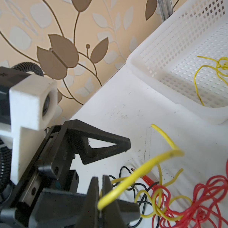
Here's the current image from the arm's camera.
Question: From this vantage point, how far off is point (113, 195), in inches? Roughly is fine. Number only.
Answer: 3

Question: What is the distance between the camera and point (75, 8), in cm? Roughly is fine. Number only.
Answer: 42

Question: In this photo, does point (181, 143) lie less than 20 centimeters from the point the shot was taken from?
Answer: no

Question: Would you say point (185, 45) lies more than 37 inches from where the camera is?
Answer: no

